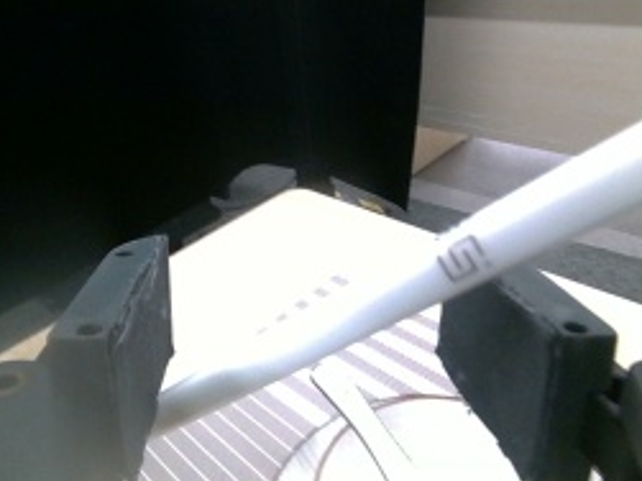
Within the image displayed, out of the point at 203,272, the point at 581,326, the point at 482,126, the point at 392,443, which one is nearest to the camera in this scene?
the point at 581,326

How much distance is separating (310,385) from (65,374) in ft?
1.14

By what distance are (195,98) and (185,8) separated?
0.790 ft

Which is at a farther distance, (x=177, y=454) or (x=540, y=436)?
(x=177, y=454)

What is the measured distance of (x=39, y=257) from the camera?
1.34 meters

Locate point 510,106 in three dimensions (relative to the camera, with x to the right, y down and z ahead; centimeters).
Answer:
(52.6, -37.8, 162.6)

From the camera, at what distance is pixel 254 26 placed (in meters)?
1.62

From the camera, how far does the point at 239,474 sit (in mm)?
344

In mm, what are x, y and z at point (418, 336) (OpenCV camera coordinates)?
(73, 74, 436)

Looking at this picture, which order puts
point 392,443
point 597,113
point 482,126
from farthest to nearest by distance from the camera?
point 482,126 → point 597,113 → point 392,443

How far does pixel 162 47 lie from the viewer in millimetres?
1411

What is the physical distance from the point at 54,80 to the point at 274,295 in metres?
1.01

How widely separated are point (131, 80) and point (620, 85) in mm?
1198

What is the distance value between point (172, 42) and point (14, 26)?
41.8cm

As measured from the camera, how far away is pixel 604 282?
1507 mm

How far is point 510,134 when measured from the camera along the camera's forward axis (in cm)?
166.7

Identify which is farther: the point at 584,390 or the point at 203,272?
the point at 203,272

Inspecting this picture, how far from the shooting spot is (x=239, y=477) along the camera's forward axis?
0.34 metres

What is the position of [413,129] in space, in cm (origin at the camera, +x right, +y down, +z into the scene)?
(22.7, -28.0, 143.4)

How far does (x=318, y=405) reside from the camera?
0.39m

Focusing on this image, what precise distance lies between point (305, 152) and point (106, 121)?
2.007ft

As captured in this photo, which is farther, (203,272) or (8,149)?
(8,149)

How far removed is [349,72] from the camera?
58.62 inches
